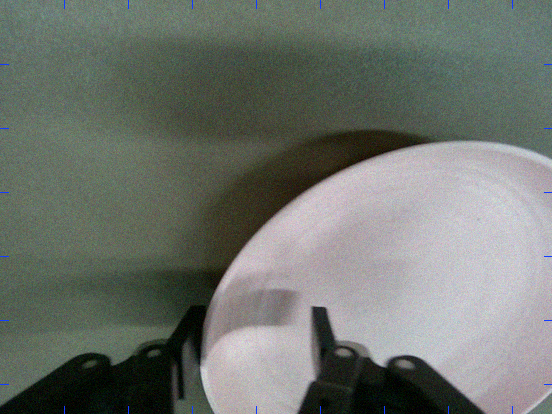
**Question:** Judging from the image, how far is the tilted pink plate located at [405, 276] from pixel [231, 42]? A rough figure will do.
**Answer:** Straight-line distance, the tilted pink plate located at [405, 276] to pixel [231, 42]: 13cm.

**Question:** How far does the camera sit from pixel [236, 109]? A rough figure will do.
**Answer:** Relative to the camera, pixel [236, 109] sits at a depth of 13cm.

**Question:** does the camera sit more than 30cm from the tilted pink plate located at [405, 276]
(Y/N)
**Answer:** N

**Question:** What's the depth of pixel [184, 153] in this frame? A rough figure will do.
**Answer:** Measured from the camera, pixel [184, 153] is 13cm away.

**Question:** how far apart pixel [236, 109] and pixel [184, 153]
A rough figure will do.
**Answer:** A string stretched from pixel [236, 109] to pixel [184, 153] would measure 3cm.

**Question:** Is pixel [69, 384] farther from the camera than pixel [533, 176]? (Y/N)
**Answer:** N

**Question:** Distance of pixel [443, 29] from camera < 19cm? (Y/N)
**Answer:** Y

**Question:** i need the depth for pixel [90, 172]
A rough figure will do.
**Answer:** Measured from the camera, pixel [90, 172] is 13cm away.

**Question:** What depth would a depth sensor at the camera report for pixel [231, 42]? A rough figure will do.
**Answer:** The range from the camera to pixel [231, 42] is 12cm.

